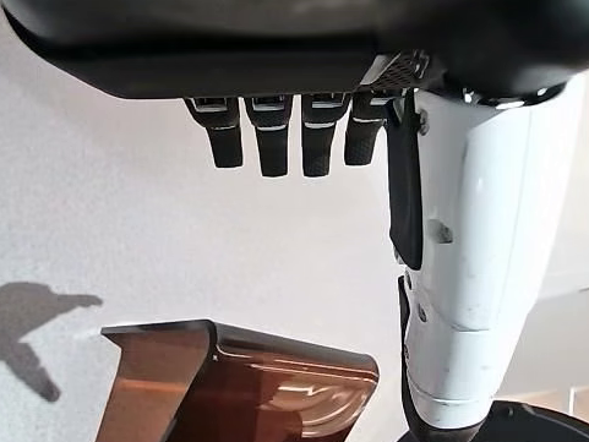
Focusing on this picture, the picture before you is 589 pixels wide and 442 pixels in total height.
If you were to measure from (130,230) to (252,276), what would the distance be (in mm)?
285

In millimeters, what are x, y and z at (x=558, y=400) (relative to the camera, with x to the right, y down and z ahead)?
(598, 405, 919)

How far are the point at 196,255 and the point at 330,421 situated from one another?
41.7cm

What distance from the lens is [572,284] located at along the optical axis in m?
1.436

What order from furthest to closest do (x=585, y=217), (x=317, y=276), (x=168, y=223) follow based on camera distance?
(x=585, y=217)
(x=317, y=276)
(x=168, y=223)

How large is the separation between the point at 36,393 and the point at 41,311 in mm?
113

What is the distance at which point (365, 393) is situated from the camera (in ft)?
1.796

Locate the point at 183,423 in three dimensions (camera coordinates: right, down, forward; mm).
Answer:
(-113, 206, 419)

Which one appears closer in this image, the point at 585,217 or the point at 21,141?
the point at 21,141

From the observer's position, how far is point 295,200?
1.082 metres

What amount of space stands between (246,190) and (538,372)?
88.6cm

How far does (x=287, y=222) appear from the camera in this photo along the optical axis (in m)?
1.031

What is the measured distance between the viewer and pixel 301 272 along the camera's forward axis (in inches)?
39.71

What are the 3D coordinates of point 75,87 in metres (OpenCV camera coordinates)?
(-0.419, -0.256, 0.753)

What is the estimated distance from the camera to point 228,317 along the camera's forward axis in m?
0.824

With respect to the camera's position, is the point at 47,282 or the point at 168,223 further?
the point at 168,223

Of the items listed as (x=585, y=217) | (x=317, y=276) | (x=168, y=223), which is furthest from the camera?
(x=585, y=217)

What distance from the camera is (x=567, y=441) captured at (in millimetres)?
500

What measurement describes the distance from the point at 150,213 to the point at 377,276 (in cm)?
72.6

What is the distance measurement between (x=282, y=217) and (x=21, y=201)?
56.3cm

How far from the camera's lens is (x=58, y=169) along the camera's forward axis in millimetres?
686

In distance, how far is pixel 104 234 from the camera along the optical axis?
2.316 ft
